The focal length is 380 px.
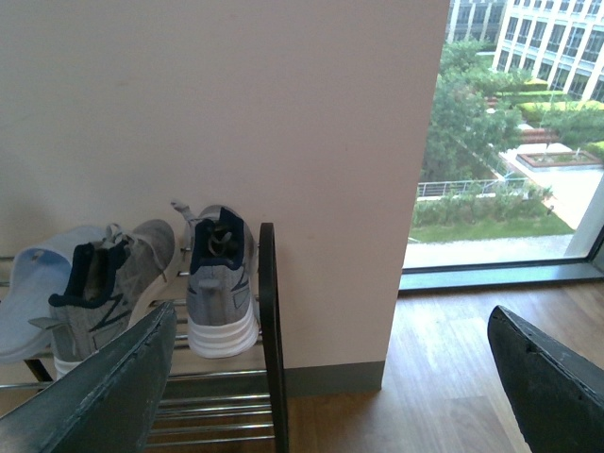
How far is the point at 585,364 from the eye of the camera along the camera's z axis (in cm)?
7.5

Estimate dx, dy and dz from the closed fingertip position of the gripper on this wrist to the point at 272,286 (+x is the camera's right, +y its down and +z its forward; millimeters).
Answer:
(-45, 46, 363)

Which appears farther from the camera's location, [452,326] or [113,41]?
[452,326]

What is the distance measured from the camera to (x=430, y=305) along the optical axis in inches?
48.34

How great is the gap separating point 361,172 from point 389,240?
152mm

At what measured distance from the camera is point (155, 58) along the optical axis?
526mm

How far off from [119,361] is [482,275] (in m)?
1.444

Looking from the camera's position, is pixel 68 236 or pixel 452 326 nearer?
pixel 68 236

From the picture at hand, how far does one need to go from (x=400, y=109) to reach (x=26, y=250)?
562mm

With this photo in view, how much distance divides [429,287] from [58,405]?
1320 millimetres

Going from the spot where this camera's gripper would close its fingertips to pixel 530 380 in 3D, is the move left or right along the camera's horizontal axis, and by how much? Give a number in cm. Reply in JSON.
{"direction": "right", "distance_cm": 4.3}

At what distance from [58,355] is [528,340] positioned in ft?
1.614

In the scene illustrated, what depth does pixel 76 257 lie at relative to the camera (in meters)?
0.442

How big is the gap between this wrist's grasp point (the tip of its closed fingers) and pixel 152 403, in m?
0.048

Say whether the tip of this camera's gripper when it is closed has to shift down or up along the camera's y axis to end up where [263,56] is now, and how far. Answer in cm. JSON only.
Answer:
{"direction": "up", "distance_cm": 27.2}

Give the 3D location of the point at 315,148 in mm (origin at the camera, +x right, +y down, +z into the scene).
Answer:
(22, -135, 615)

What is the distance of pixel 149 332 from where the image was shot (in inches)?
3.31

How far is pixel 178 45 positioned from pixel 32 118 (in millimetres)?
252

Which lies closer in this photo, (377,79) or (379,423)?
(377,79)

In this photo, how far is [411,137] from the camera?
2.023ft

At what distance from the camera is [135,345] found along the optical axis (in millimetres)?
79

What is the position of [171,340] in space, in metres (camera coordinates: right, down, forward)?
(-0.034, 0.028, 0.096)

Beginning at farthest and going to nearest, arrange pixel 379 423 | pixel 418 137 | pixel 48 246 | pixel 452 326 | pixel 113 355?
1. pixel 452 326
2. pixel 379 423
3. pixel 418 137
4. pixel 48 246
5. pixel 113 355

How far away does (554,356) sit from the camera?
0.078m

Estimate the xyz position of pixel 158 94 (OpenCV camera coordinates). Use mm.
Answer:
(-214, -202, 555)

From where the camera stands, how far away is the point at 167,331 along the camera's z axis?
0.092 metres

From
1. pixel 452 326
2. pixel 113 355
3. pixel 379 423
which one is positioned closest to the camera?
pixel 113 355
